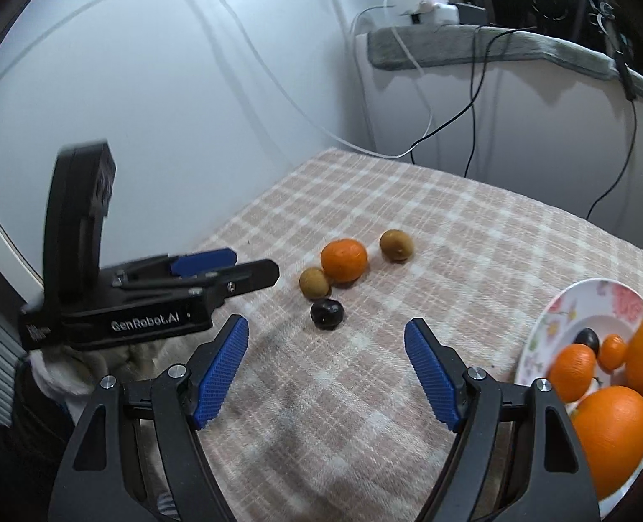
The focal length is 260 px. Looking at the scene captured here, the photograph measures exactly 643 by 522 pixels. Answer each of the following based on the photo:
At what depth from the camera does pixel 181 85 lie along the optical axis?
0.748ft

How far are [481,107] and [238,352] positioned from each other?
0.456 metres

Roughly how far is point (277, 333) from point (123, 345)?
0.128 m

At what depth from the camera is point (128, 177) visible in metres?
0.232

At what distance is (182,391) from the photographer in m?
0.066

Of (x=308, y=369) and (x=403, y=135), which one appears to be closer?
(x=308, y=369)

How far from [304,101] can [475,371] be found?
0.430 metres

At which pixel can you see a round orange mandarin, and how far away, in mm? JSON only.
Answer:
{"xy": [344, 259], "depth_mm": 206}

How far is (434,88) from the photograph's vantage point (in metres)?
0.335

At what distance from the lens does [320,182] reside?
1.146 feet

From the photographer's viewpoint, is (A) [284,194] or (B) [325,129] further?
(B) [325,129]

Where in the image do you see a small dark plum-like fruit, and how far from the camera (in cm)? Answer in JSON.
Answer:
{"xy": [326, 314], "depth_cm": 18.9}

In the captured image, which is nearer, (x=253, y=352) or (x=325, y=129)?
(x=253, y=352)

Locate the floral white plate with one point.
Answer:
[573,306]

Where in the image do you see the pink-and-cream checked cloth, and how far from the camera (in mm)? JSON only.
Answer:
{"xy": [364, 407], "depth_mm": 146}

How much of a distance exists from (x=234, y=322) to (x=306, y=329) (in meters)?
0.100

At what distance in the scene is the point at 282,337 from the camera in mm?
200

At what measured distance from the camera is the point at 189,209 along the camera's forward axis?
308 mm

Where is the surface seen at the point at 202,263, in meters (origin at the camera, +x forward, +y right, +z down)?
(0.202, -0.101, 0.002)

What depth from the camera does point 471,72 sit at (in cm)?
26.7

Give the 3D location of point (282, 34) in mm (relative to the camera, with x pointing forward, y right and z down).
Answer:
(279, -61, -349)
